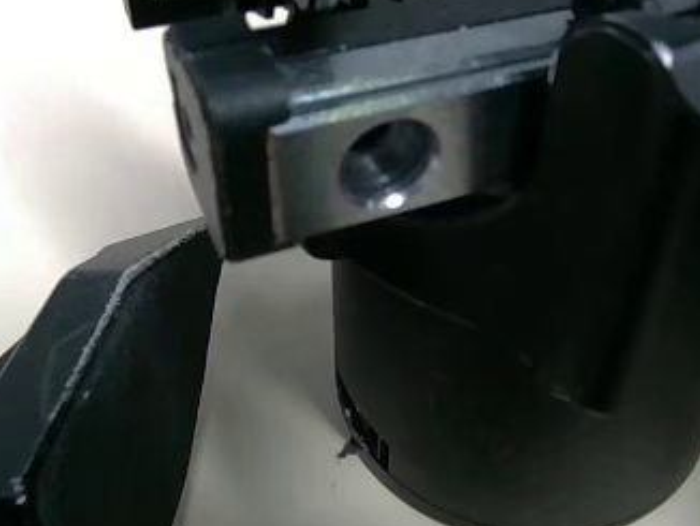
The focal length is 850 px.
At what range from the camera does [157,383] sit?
8.0 cm

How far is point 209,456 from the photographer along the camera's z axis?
0.10 m

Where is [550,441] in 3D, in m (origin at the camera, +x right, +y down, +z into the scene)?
(0.019, 0.017, 0.079)

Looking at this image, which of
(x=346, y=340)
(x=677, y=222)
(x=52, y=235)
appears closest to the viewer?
(x=677, y=222)

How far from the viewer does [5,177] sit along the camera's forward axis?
0.440ft

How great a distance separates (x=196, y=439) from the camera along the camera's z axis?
0.10 metres

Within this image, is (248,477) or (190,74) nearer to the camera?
(190,74)

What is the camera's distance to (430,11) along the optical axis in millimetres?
58

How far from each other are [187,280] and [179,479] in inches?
0.81

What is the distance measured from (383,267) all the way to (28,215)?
0.249 feet

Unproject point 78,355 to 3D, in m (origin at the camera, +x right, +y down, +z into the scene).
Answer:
(-0.021, 0.007, 0.069)

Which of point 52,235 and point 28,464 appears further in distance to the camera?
point 52,235

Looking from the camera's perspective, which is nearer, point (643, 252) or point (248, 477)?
point (643, 252)

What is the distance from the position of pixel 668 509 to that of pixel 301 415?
0.04 metres

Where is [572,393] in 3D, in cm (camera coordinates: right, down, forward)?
(1.7, 1.0, 6.4)

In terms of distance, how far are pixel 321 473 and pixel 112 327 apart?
0.122 ft

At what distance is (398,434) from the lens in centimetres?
9.0

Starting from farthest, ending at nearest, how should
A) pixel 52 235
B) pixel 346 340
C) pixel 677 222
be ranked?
pixel 52 235 > pixel 346 340 > pixel 677 222

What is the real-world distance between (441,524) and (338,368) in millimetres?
21

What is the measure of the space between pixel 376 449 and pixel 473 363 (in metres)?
0.03

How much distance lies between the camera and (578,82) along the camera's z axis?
0.05 metres

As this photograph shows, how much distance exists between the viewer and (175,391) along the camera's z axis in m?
0.09

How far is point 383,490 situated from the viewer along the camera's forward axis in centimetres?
9.8
